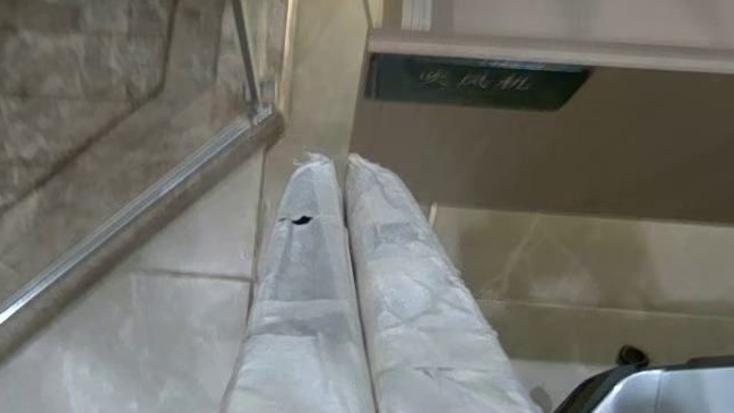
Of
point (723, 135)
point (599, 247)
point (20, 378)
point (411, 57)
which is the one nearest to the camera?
point (411, 57)

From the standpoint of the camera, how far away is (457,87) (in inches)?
14.08

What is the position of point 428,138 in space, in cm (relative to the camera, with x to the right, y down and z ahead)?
(3.2, -3.8, 42.2)

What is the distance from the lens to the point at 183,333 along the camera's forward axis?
0.725 meters

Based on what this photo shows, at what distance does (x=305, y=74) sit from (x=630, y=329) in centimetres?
43.4

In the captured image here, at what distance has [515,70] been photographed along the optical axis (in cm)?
33.8

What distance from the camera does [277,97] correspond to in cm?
76.8

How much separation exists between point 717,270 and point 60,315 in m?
0.677

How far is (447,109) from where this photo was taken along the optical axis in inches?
15.05

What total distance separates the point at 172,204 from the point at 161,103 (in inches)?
4.66

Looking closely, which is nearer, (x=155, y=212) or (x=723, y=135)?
(x=723, y=135)

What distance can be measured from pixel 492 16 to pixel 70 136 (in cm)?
45.8

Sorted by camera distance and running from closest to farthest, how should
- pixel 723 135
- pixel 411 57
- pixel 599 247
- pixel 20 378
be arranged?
pixel 411 57 → pixel 723 135 → pixel 20 378 → pixel 599 247

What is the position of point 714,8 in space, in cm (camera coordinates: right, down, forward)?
(25.4, -14.7, 58.2)

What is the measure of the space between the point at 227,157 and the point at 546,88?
1.528 feet

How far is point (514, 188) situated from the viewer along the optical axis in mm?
511

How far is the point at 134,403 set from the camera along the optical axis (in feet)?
2.296

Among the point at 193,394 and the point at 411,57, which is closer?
the point at 411,57

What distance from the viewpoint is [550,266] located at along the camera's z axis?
0.784m

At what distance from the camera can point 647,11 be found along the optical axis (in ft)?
1.888

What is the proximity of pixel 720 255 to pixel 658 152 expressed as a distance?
426mm

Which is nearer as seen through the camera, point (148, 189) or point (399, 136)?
point (399, 136)

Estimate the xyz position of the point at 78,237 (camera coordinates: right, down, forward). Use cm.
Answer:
(-29.3, 3.1, 70.7)
